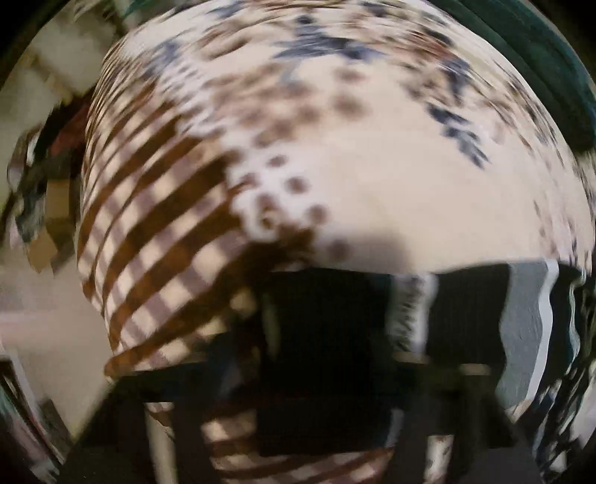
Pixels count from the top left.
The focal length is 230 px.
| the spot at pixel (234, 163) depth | 3.8 inches |
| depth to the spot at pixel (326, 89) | 4.2 inches |
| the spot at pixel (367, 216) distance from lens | 3.7 inches |
